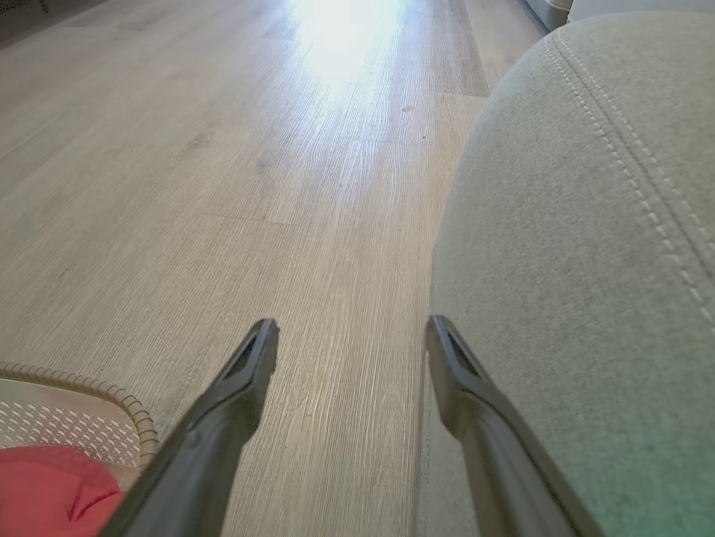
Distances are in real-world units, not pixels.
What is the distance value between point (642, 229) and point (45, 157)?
95.8cm

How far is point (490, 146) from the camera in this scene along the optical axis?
25.6 centimetres

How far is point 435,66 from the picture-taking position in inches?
42.96

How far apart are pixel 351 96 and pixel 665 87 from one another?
0.880 metres

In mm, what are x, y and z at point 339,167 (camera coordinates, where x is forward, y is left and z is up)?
(722, 35, 196)

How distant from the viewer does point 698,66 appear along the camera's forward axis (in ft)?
0.494

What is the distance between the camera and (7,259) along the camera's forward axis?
0.532 m

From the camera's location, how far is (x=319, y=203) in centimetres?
64.4

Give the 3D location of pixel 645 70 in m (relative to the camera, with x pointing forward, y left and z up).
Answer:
(0.166, -0.130, 0.090)

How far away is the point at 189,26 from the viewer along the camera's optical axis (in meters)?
1.280

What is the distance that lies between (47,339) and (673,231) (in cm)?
59.5

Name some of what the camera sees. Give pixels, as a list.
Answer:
- seat [618, 223]

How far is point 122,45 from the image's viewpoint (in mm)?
1146

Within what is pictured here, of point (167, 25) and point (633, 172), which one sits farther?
point (167, 25)

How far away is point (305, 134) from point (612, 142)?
72.8 cm

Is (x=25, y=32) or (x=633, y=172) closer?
(x=633, y=172)

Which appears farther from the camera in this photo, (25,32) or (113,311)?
(25,32)

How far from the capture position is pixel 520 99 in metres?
0.239
